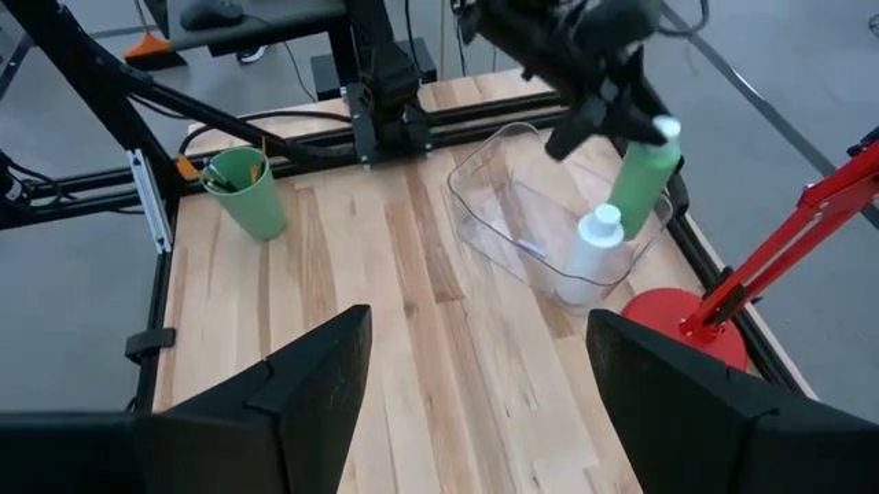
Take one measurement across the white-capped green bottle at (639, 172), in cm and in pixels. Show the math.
True size ≈ 5.1 cm
Edges: (622, 162), (664, 188)
Apparent size = √((664 - 622)² + (188 - 162)²) = 49 px
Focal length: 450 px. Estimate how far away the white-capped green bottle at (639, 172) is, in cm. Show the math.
Distance from the camera = focal length × true size / apparent size = 450 × 5.1 / 49 = 46.8 cm
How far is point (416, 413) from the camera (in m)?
0.520
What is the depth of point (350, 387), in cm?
8.9
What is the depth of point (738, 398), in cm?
6.3
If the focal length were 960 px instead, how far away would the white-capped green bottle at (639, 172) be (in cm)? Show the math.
Distance from the camera = focal length × true size / apparent size = 960 × 5.1 / 49 = 99.9 cm
